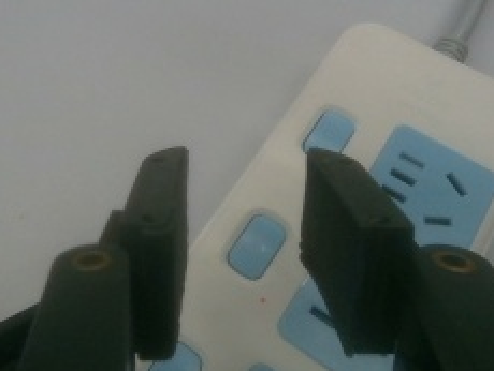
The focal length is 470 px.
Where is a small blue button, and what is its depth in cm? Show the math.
Position in the image: (260, 239)
Opposite edges: (239, 273), (274, 219)
Size in the image = √((274 − 239)² + (273 − 219)²) = 64 px
Real size ≈ 1.8 cm
Depth = focal length × real size ÷ size in the image = 470 × 1.8 ÷ 64 = 13.2 cm
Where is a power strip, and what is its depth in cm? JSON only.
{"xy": [394, 106], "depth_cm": 14.9}
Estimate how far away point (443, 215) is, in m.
0.134
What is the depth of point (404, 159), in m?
0.141
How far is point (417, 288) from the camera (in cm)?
6.7
